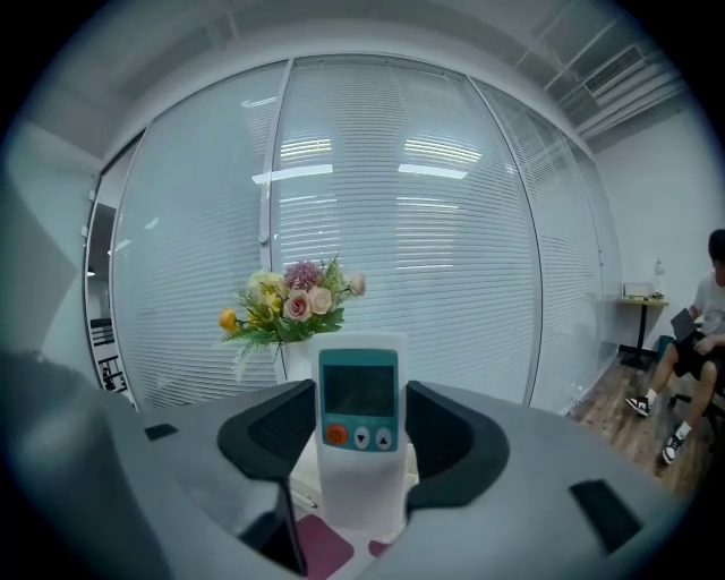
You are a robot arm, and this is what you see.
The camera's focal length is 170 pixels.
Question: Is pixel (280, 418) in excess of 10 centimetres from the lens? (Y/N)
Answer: N

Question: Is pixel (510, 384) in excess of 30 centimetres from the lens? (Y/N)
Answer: Y

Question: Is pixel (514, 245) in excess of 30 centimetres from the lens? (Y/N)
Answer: Y

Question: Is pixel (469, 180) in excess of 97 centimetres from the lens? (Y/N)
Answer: N

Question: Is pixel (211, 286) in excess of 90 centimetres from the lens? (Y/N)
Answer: N

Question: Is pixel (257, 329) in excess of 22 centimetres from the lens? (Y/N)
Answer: Y

